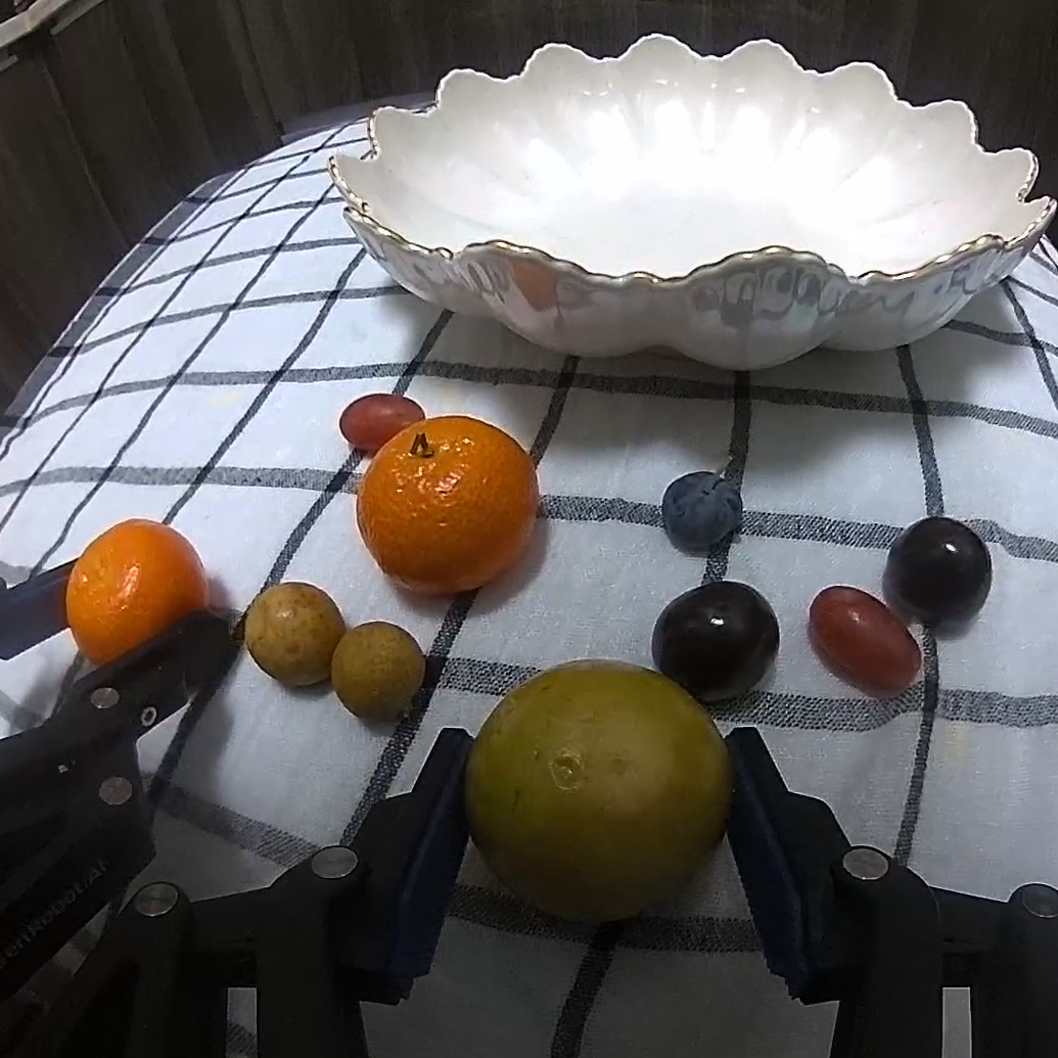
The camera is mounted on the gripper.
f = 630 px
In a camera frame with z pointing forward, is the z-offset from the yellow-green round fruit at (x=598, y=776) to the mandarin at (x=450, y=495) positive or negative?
positive
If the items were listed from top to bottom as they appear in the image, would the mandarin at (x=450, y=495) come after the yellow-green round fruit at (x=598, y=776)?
no
